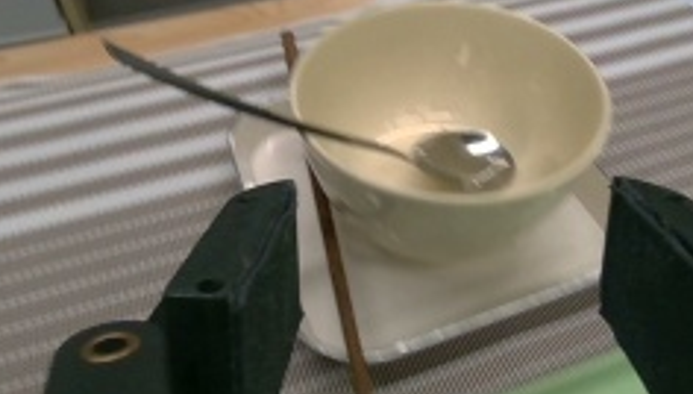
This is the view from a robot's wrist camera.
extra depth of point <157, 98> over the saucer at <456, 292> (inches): 3.6
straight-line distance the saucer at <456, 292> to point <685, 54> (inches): 9.0
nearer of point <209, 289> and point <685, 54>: point <209, 289>
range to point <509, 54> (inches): 10.8
